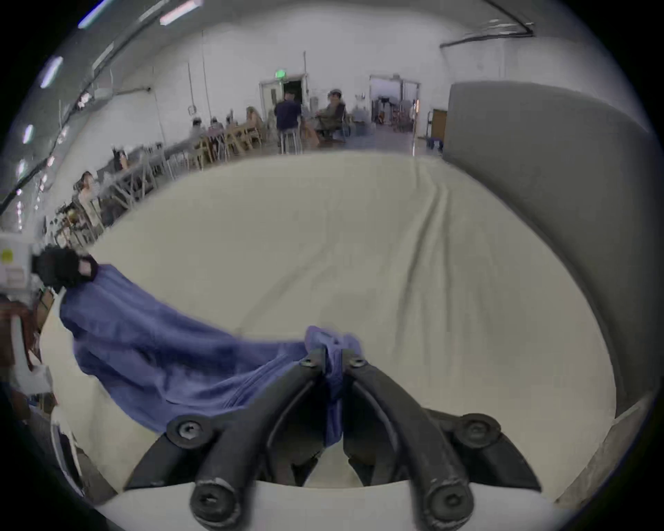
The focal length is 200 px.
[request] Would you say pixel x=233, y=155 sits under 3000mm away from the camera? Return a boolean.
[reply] false
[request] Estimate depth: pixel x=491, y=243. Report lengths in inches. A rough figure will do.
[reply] 14in
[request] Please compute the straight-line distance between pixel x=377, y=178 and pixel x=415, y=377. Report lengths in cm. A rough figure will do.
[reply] 64cm
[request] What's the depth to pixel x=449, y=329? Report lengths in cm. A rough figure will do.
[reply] 23cm
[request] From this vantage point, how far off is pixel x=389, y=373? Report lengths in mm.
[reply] 199mm
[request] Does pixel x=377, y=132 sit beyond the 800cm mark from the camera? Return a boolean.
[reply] false
